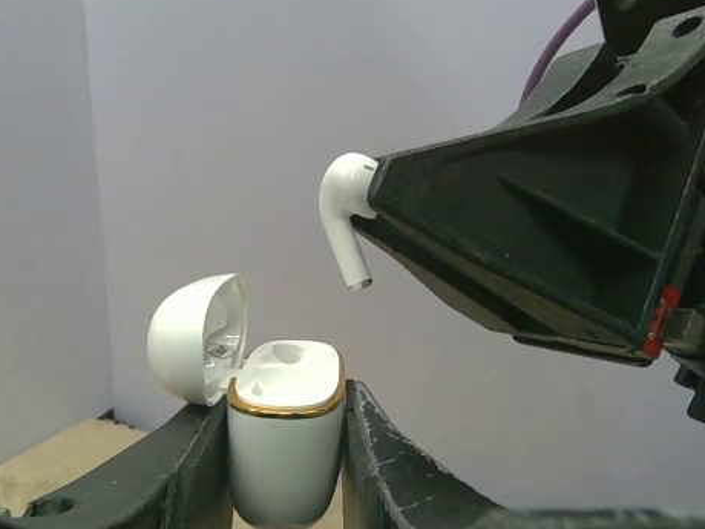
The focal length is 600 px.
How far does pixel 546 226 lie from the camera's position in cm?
15.6

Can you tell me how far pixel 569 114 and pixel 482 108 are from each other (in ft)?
1.612

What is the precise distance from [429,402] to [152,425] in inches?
17.69

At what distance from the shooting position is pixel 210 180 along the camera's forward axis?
770 millimetres

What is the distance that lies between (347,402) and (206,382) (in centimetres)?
3.0

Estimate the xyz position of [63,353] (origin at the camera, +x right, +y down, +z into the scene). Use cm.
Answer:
(-40.9, 12.5, 81.7)

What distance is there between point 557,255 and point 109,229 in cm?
80.7

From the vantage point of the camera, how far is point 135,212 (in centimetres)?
82.9

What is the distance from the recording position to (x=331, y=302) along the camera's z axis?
29.05 inches

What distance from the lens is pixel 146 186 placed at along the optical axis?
812mm

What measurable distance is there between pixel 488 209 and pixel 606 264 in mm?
41

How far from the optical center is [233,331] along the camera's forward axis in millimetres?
129

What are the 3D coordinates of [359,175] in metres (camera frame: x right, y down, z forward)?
(0.001, -0.020, 0.139)

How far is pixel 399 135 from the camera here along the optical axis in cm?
66.4

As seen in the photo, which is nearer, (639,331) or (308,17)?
(639,331)

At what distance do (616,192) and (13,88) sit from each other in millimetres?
744

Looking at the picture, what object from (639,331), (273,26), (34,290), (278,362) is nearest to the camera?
(278,362)

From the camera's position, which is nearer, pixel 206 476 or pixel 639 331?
pixel 206 476

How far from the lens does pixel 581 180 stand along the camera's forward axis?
161mm

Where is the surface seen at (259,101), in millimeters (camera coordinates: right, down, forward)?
(-111, -193, 720)

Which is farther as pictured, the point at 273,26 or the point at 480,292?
the point at 273,26

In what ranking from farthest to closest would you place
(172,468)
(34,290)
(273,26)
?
(34,290) > (273,26) > (172,468)

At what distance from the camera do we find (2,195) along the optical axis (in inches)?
27.70
